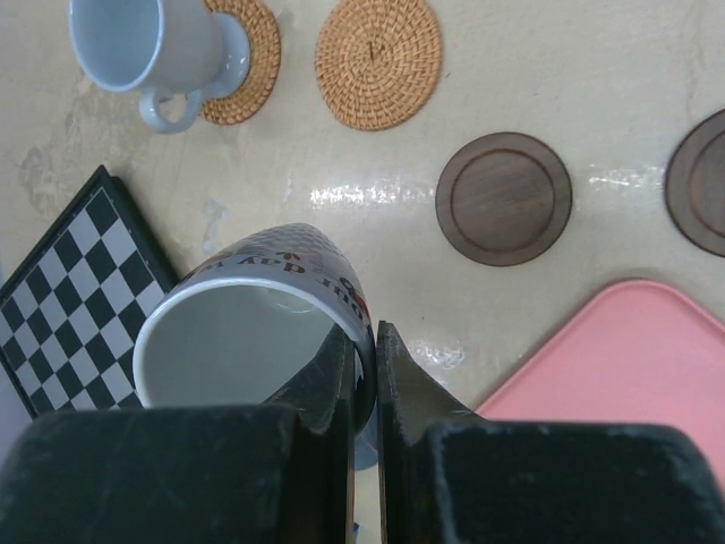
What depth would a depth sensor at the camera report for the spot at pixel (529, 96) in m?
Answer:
roughly 0.289 meters
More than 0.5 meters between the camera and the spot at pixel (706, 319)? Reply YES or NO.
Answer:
NO
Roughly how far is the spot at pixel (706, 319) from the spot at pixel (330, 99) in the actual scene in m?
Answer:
roughly 0.293 meters
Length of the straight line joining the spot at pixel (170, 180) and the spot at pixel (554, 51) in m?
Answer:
roughly 0.341 meters
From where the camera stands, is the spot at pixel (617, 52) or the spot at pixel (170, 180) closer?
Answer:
the spot at pixel (617, 52)
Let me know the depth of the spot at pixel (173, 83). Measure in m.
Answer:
roughly 0.302 meters
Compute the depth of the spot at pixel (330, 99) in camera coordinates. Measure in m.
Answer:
roughly 0.338 meters
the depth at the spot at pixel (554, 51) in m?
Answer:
roughly 0.279 meters
